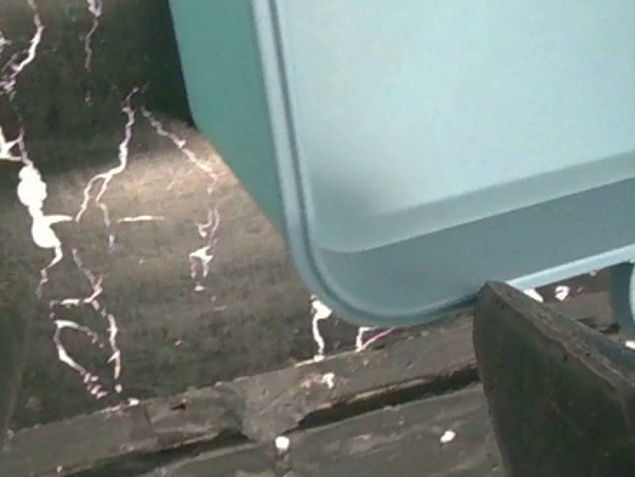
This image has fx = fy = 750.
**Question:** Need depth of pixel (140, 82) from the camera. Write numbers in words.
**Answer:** Nine inches.

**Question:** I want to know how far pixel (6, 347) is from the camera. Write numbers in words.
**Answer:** Five inches.

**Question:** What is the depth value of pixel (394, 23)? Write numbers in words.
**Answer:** Six inches.

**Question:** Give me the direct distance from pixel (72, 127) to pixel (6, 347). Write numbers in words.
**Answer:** Five inches.

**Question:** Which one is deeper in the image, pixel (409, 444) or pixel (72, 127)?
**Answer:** Pixel (409, 444).

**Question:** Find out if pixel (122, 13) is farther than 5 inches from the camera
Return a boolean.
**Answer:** True

